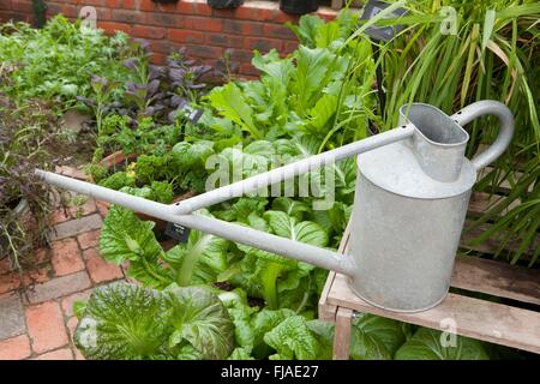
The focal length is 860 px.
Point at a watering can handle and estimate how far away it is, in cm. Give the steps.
Position in the image: (503, 129)
Edges: (483, 101), (495, 160)
Span in pixels = √((495 - 483)² + (160 - 101)²) = 60 px
Real span ≈ 10.4 cm
Distance from the camera = focal length · real span / span in pixels = 860 · 10.4 / 60 = 149.1 cm
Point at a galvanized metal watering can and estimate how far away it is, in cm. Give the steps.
Position in the image: (382, 213)
Edges: (47, 180), (468, 195)
Span in pixels = √((468 - 47)² + (195 - 180)²) = 421 px
Real span ≈ 73.1 cm
Distance from the camera = focal length · real span / span in pixels = 860 · 73.1 / 421 = 149.3 cm
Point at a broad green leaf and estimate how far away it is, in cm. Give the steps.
Position in the image: (436, 348)
Edges: (401, 346), (485, 351)
Span in pixels = √((485 - 401)² + (351 - 346)²) = 84 px
Real span ≈ 16.8 cm
Distance from the camera = focal length · real span / span in pixels = 860 · 16.8 / 84 = 172.0 cm
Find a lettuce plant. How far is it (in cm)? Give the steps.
Position in the image: (154, 324)
Edges: (78, 323), (232, 325)
Span in pixels = √((232 - 78)² + (325 - 323)²) = 154 px
Real span ≈ 31.6 cm
Distance from the camera = focal length · real span / span in pixels = 860 · 31.6 / 154 = 176.5 cm
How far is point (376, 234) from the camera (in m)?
1.509
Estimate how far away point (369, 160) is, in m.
1.515
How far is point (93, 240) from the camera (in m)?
2.355
